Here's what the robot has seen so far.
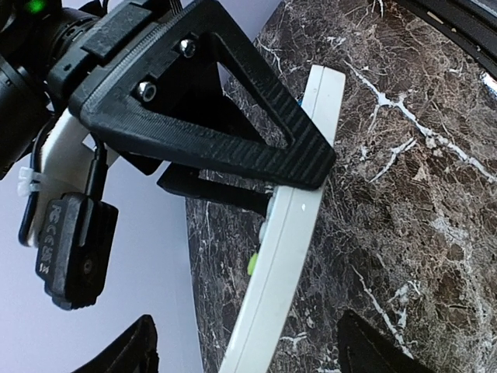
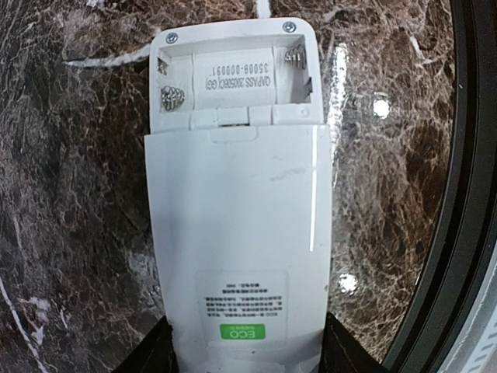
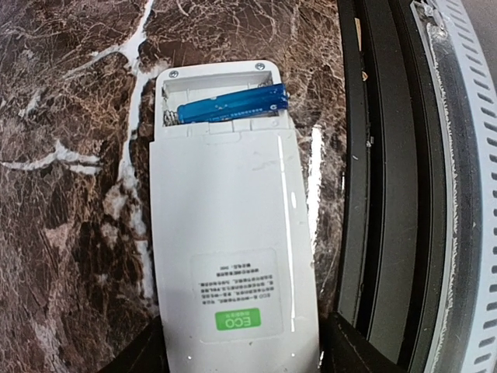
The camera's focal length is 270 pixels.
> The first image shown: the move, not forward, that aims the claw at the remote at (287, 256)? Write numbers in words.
right one centimetre and up four centimetres
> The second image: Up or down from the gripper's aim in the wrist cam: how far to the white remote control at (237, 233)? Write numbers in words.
up four centimetres
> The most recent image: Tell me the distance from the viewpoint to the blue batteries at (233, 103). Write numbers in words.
ten centimetres
